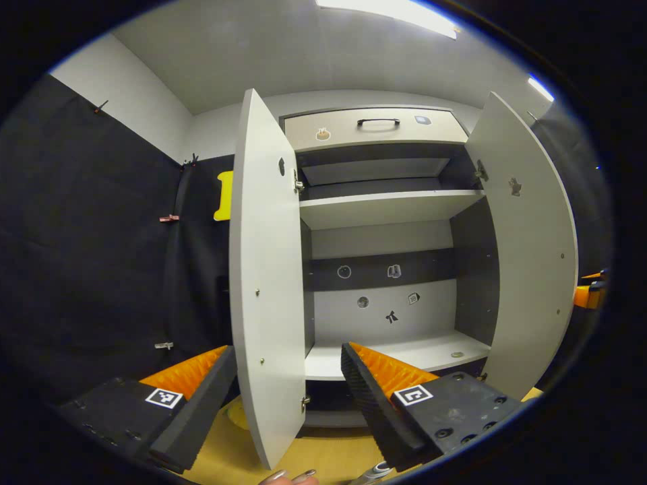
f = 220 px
**Question:** Say how far the black handle at (378,120) is from point (300,314).
a: 44 inches
b: 82 inches
c: 23 inches
**Answer:** c

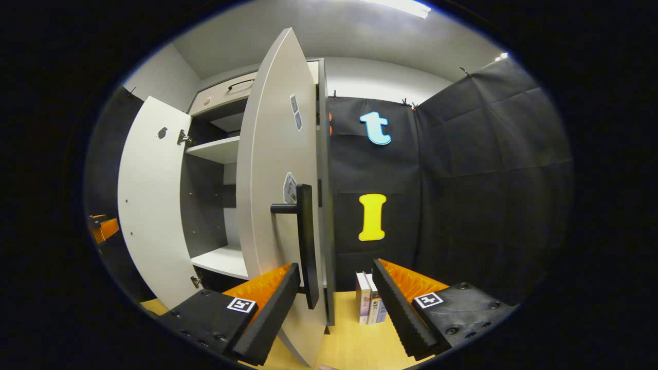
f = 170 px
**Question:** Say how far point (351,174) is from point (425,188).
a: 60 inches
b: 20 inches
c: 104 inches
d: 35 inches
**Answer:** b

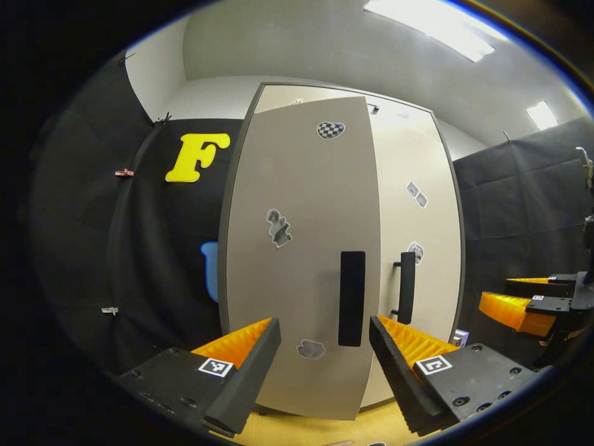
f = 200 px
**Question:** Say how far point (325,88) is from point (448,187).
a: 9 inches
b: 18 inches
c: 4 inches
**Answer:** b

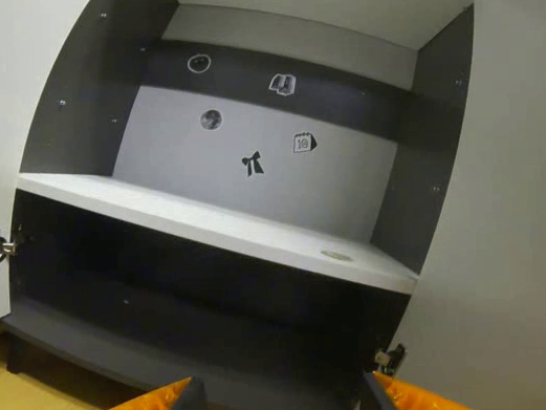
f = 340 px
**Question:** Say how far point (415,306) is from point (219,107).
a: 4 inches
b: 39 inches
c: 8 inches
d: 18 inches
**Answer:** d

